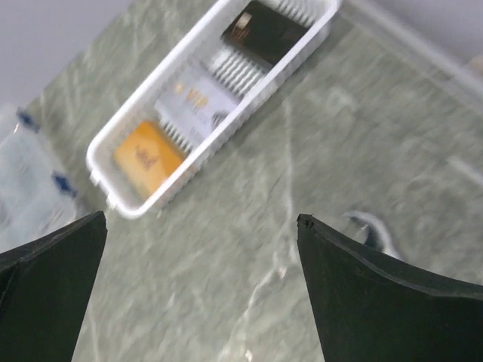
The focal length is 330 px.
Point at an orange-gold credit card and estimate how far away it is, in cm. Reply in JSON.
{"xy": [148, 157], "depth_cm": 33.7}
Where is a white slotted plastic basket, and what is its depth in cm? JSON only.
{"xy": [199, 49], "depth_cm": 34.1}
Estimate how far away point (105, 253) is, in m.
0.350
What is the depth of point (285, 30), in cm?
30.7
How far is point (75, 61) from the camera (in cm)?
44.9
